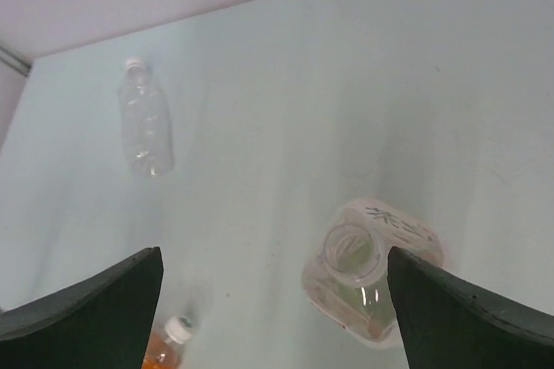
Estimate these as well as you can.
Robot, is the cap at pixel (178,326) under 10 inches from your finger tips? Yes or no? No
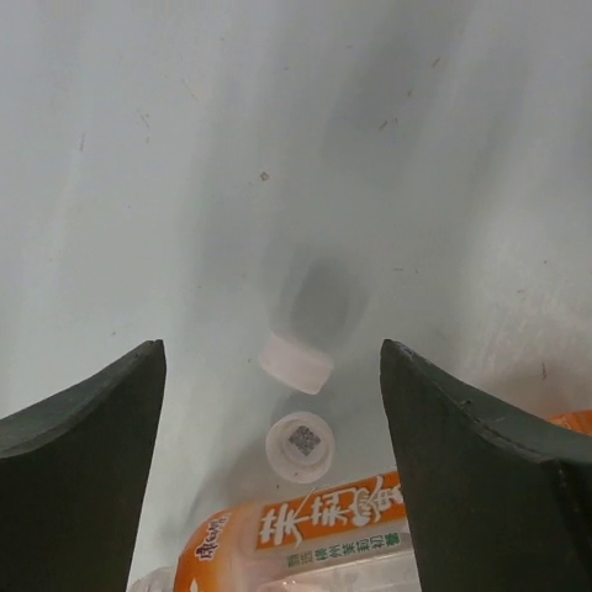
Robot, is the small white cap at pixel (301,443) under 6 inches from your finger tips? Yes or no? Yes
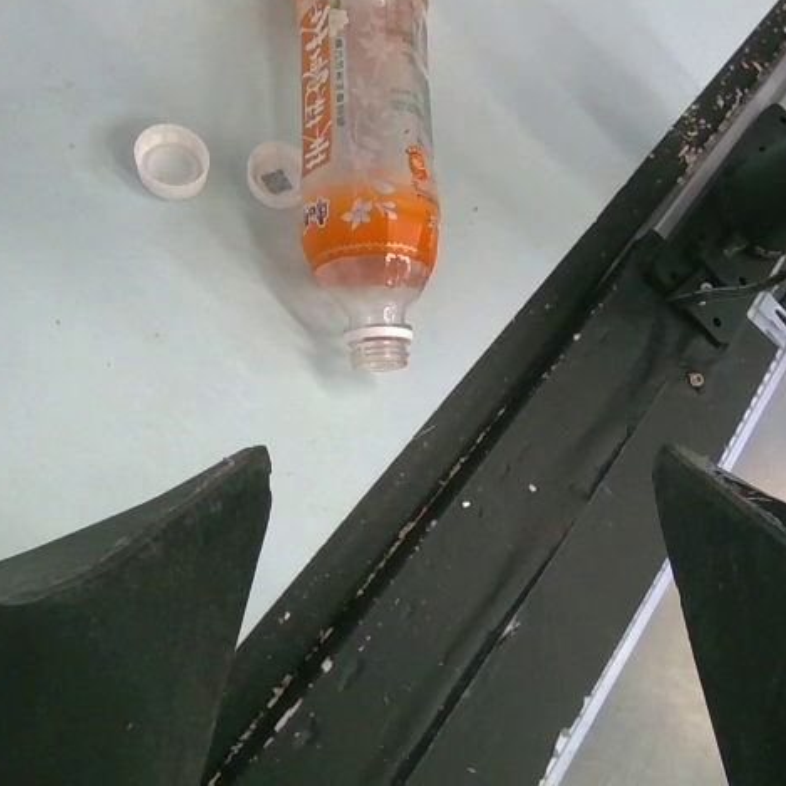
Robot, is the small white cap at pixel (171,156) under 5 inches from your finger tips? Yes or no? No
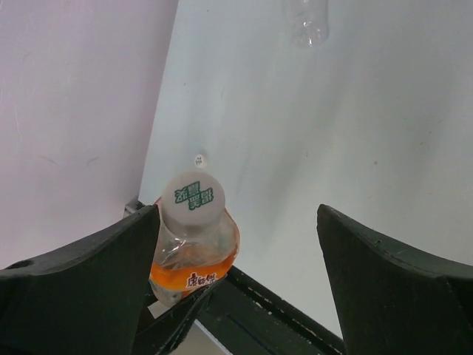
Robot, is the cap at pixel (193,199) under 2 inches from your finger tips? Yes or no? Yes
